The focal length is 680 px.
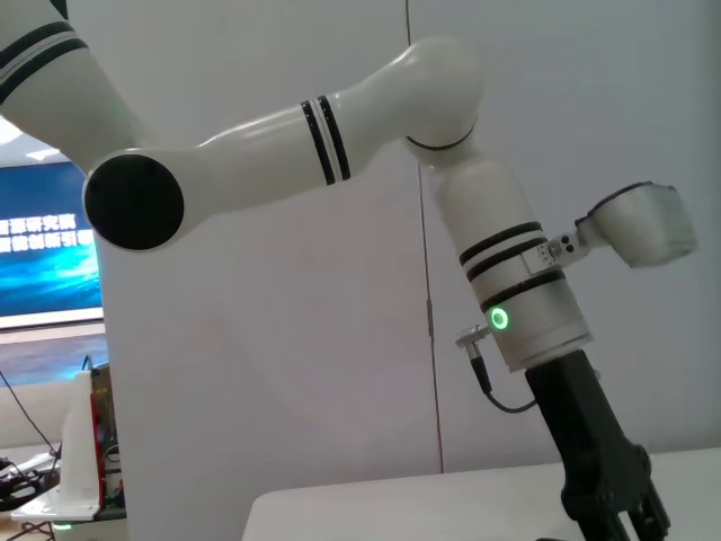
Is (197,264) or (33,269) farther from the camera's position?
(33,269)

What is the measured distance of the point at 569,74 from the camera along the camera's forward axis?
30.60 inches

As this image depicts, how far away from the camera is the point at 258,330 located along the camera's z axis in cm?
81.3

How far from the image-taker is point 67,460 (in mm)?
2002

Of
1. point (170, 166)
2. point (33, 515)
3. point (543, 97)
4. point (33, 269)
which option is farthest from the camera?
point (33, 269)

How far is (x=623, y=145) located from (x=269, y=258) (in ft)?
1.407

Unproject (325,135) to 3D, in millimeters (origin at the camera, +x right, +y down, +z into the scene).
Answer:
(-26, -83, 415)

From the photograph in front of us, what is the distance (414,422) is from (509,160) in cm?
33.2

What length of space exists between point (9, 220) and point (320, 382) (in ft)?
15.699

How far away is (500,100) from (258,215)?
30.8 cm

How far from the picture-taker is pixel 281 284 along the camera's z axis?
0.808 m

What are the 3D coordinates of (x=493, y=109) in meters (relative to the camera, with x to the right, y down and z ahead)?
(0.144, -0.186, 0.782)

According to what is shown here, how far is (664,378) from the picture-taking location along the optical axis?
2.701 ft

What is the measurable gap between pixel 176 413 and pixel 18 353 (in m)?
3.739

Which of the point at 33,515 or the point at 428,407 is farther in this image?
the point at 33,515

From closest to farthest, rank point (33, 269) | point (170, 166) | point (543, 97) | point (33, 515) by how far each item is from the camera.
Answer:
point (170, 166) → point (543, 97) → point (33, 515) → point (33, 269)

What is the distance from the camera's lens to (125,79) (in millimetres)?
776

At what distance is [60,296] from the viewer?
4.794 metres

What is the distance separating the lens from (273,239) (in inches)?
31.54

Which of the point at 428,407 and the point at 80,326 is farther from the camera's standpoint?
the point at 80,326

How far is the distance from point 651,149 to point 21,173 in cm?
495.4

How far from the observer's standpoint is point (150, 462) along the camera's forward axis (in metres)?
0.828

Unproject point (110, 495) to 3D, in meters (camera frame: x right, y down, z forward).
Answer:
(-0.739, 0.642, 1.982)
